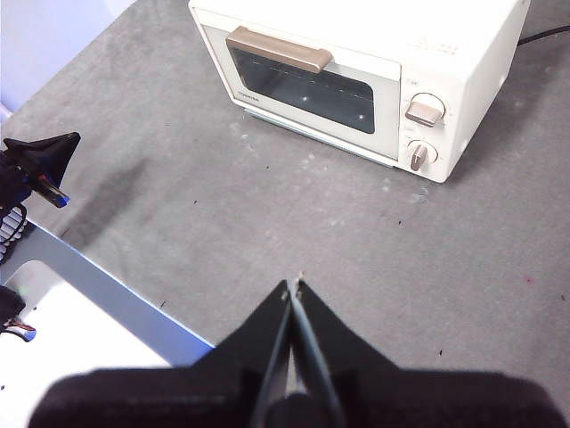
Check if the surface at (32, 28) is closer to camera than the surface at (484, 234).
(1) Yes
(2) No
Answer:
(2)
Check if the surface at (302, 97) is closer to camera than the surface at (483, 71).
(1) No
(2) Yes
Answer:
(1)
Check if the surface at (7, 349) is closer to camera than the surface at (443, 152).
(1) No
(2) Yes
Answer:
(1)
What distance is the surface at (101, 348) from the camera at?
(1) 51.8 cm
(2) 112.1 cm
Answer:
(1)
